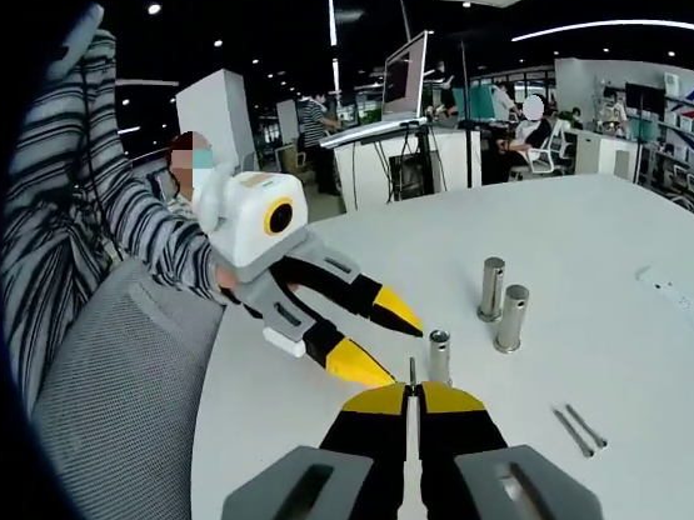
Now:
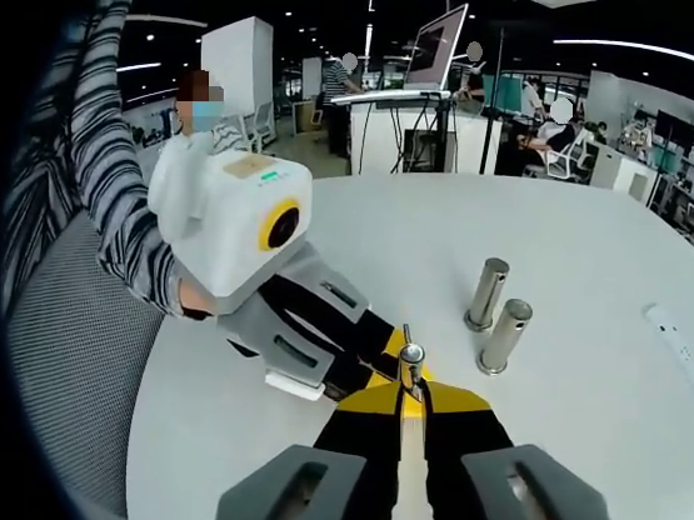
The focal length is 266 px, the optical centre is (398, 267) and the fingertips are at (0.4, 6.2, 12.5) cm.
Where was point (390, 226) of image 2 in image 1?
[396, 251]
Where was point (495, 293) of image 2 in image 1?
[498, 286]
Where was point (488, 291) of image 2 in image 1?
[491, 286]
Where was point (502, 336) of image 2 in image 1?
[510, 318]
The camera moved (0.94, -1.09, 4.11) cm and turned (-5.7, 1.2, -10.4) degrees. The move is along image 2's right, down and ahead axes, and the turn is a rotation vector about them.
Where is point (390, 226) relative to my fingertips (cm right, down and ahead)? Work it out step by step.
In image 1: (396, 251)
Lens distortion: small
Corrected for the turn = (396, 251) rotated by (5.7, -1.2, 10.4) degrees = (396, 224)
Shift in x = 396 - 390 = 6 px, too small to triangulate
Depth by eye: about 35.6 cm
Right of the camera = (x - centre x) * depth / focal length = (390 - 398) * 35.6 / 266 = -1.1 cm
Down from the camera = (y - centre y) * depth / focal length = (226 - 267) * 35.6 / 266 = -5.5 cm
Offset = (right, down, depth) - fingertips = (-1.1, -5.5, 35.6) - (0.4, 6.2, 12.5) = (-1.5, -11.7, 23.1) cm
Between the fingers? no
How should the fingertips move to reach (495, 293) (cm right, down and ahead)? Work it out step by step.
In image 1: (498, 286)
Lens distortion: small
Corrected for the turn = (498, 286) rotated by (5.7, -1.2, 10.4) degrees = (489, 277)
Shift in y = 277 - 293 = -16 px
Pixels from centre = 277 - 267 = 10 px
Depth = (focal length * move down - pixels from centre * move ahead) / shift = (266 * (-1.09) - 10 * 4.11) / (-16) = (-289.94 - 41.1) / (-16) = -331.04 / (-16) = 20.7 cm
Right of the camera: about 8.0 cm
Down from the camera: about 2.1 cm
Offset = (right, down, depth) - fingertips = (8.0, 2.1, 20.7) - (0.4, 6.2, 12.5) = (7.6, -4.1, 8.2) cm
Between the fingers? no
